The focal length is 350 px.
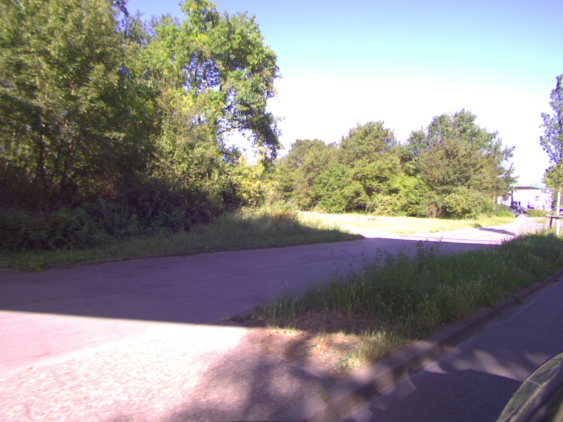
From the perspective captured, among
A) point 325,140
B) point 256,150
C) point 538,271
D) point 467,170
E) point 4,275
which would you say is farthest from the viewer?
point 325,140

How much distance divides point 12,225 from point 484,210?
1472 inches

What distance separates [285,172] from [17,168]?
174 feet

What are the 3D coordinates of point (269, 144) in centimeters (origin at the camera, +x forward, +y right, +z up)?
(1764, -64, 324)

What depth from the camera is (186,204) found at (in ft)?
39.8

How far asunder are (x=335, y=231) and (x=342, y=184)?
31.0 metres

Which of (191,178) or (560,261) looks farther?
(191,178)

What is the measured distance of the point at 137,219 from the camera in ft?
35.8

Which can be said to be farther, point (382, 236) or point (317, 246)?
point (382, 236)

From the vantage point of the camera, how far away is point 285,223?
1271 cm

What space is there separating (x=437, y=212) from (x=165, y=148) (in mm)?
29329

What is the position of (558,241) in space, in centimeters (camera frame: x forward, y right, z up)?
(1118, 831, -88)

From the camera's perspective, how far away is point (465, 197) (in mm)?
31142

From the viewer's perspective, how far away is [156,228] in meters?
10.4

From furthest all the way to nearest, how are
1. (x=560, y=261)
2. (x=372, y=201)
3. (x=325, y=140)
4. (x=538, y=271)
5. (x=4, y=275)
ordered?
(x=325, y=140)
(x=372, y=201)
(x=560, y=261)
(x=538, y=271)
(x=4, y=275)

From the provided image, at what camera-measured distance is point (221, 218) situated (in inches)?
479

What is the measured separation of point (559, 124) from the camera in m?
15.3

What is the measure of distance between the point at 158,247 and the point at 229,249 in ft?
6.08

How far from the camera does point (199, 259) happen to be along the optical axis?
7795mm

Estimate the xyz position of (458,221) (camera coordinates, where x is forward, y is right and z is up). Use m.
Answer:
(26.35, 12.77, -0.73)

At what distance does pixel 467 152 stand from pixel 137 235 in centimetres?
3277

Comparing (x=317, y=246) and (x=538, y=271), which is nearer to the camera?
(x=538, y=271)

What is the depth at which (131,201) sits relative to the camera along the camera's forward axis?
11314 millimetres
